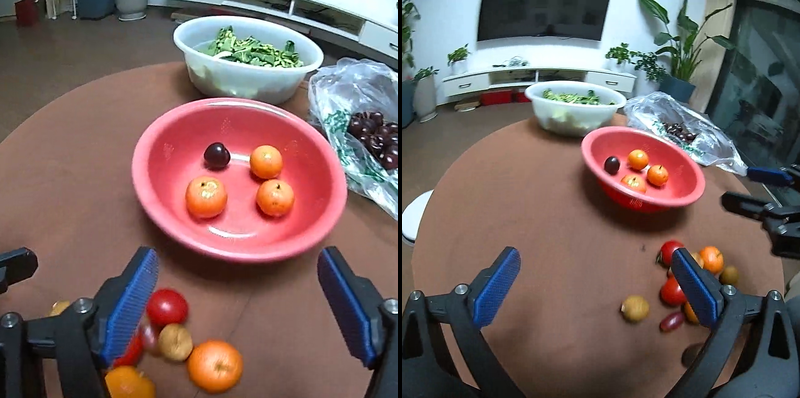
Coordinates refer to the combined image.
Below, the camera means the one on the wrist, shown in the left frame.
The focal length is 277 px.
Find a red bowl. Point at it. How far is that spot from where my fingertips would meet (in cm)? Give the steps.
Where the fingertips would meet: at (239, 255), depth ≈ 12.9 cm
Red bowl: at (186, 227), depth ≈ 19.3 cm
Forward = object depth − fingertip depth = 19.3 − 12.9 = 6.4 cm
Right of the fingertips ≈ -3.7 cm
Down from the fingertips ≈ -0.2 cm
Straight-line distance = √(forward² + right² + down²) = √(6.4² + (-3.7)² + (-0.2)²) = 7.4 cm
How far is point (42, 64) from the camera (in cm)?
137.7
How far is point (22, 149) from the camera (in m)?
0.290
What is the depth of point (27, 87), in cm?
119.9
